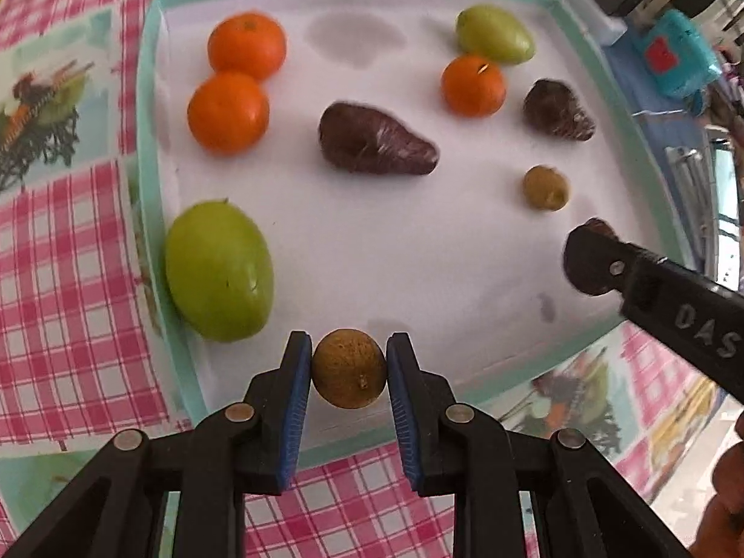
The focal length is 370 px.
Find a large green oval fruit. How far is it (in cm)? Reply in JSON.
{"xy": [218, 269], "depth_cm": 10.8}
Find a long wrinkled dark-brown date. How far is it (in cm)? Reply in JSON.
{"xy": [374, 148], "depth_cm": 13.5}
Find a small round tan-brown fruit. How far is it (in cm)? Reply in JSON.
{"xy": [349, 374], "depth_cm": 10.2}
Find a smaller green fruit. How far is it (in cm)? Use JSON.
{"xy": [494, 34], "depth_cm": 16.6}
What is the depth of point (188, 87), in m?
0.155
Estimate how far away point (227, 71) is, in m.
0.142
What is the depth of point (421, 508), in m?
0.127
